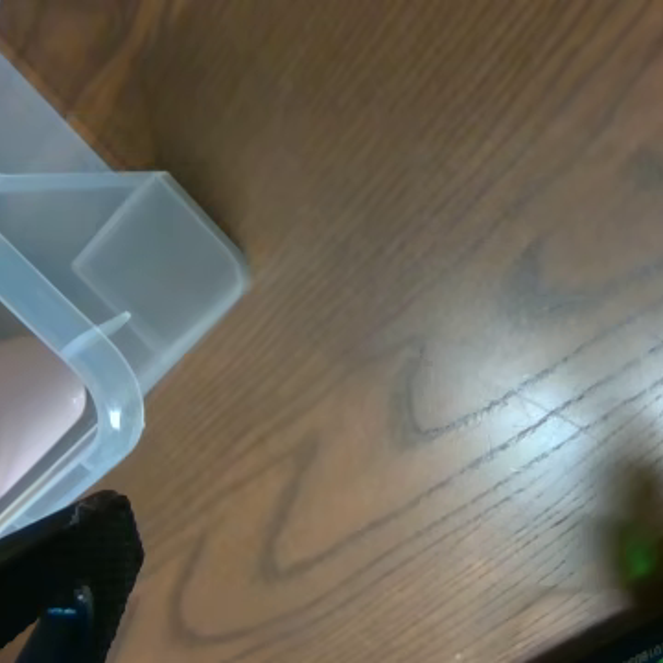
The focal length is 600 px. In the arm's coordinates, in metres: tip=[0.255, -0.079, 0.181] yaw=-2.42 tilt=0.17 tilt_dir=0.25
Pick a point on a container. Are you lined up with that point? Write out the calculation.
Container: at (102, 260)
Where the gripper would land: (479, 261)
Offset right in the picture: about -0.192 m
Offset up in the picture: about -0.008 m
Picture right, in the arm's axes = (cos(yaw), sin(yaw)) = (cos(-2.42), sin(-2.42)) = (-0.751, -0.661)
Picture up, in the arm's axes = (-sin(yaw), cos(yaw)) = (0.661, -0.751)
Move = offset right * picture right + offset up * picture up = -0.192 * (-0.751, -0.661) + (-0.008) * (0.661, -0.751) = (0.139, 0.133) m
Target = tip + move = (0.255, -0.079) + (0.139, 0.133) = (0.394, 0.054) m
Distance to move = sqrt(0.139^2 + 0.133^2) = 0.192 m
Lined up (within 0.02 m)? 0.192 >= 0.02, so no
